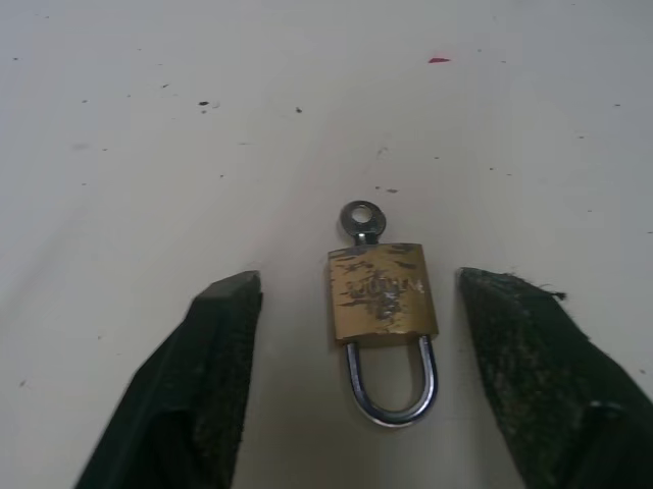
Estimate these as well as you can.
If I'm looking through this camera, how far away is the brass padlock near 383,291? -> approximately 9.2cm
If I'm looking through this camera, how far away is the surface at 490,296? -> approximately 9.1cm
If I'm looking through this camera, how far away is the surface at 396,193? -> approximately 11.9cm
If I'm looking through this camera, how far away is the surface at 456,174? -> approximately 12.0cm
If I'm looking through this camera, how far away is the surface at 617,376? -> approximately 6.3cm
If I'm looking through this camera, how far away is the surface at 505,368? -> approximately 8.2cm
